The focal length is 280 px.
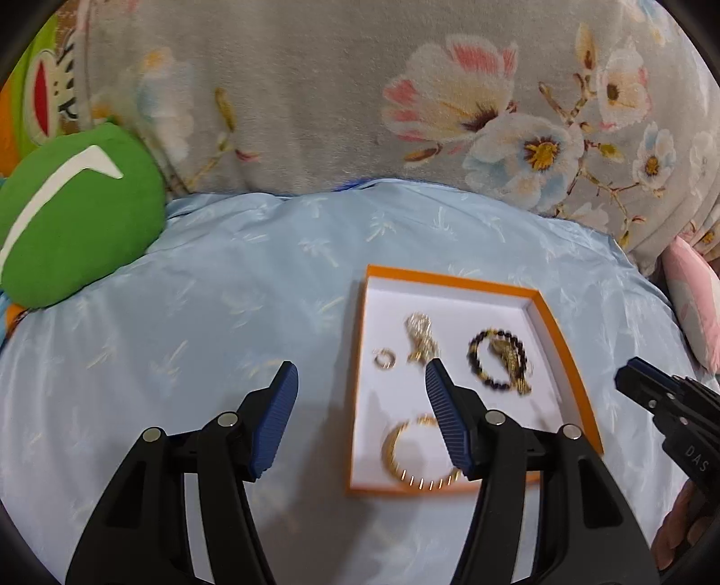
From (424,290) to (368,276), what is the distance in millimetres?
62

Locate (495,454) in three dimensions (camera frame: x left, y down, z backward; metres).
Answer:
(-0.036, 0.044, -0.058)

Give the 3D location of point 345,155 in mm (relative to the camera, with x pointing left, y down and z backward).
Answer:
(21, -201, -373)

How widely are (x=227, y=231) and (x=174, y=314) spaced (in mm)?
125

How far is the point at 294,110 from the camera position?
0.309 meters

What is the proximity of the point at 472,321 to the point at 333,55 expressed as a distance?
360mm

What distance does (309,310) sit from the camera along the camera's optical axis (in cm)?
26.1

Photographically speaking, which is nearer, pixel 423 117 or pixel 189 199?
pixel 423 117

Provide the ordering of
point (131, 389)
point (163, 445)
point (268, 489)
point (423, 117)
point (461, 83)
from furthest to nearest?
point (423, 117) > point (461, 83) > point (131, 389) > point (268, 489) > point (163, 445)

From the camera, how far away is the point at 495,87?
267 millimetres

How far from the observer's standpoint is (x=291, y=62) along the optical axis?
0.252 m

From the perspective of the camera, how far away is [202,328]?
0.230 metres

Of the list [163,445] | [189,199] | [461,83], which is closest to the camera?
[163,445]

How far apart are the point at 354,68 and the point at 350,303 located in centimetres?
29.3

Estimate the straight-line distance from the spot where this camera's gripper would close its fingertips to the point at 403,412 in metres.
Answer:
0.093

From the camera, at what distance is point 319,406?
19.3 cm

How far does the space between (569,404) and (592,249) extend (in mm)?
371

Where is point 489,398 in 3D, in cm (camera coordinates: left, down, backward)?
(-11.2, 9.2, -20.8)

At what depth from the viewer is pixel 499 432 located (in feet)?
0.219

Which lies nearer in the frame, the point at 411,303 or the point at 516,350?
the point at 516,350

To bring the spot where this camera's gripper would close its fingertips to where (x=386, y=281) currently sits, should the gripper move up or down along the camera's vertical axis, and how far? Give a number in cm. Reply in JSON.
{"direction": "up", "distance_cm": 4.6}

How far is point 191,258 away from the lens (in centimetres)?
28.4

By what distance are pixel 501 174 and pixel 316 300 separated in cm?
35.5

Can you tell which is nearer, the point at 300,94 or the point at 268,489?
the point at 268,489

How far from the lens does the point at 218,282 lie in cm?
27.0

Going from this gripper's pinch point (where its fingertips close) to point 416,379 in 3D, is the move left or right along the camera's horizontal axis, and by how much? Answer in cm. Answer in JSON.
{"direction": "right", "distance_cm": 4.7}

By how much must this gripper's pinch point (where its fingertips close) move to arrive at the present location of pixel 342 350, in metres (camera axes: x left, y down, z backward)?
(0.015, 0.015, -0.103)
